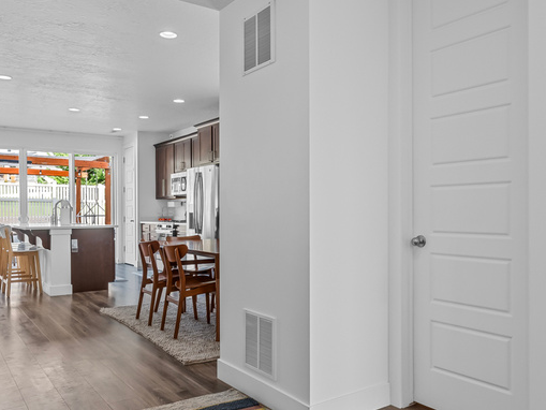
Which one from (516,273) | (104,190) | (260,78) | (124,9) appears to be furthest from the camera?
(104,190)

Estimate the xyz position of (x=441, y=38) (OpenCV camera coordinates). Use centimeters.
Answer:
(89, -88, 273)

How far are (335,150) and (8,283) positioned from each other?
16.7 feet

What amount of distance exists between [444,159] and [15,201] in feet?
30.3

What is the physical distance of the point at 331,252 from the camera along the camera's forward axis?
8.84 ft

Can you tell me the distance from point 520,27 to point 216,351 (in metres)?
2.90

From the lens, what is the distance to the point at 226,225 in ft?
10.7

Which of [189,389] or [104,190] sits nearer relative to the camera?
[189,389]

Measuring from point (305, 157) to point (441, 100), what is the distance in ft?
2.60

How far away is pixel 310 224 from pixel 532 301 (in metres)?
1.06

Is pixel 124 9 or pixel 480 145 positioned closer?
pixel 480 145

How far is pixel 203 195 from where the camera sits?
313 inches

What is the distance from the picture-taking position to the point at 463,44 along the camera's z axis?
8.59 ft

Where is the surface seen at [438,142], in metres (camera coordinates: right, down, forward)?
(0.88, -0.33, 2.74)

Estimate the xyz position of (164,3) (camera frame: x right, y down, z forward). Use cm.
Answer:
(-80, -149, 386)

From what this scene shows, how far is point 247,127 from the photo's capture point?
308 centimetres

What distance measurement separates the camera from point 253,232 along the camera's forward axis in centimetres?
303

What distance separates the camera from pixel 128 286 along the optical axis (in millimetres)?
7316

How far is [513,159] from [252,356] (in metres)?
1.76

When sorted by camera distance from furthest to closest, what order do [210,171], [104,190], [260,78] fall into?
[104,190]
[210,171]
[260,78]

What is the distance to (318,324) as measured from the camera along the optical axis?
263cm

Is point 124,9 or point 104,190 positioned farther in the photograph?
point 104,190

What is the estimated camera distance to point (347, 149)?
109 inches
